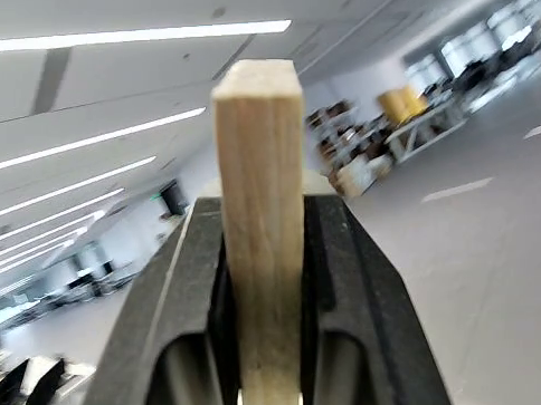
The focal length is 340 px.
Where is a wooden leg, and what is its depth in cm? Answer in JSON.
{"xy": [257, 131], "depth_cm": 5.8}
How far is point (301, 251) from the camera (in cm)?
6.5
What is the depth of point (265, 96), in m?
0.06
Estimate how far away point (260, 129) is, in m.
0.06
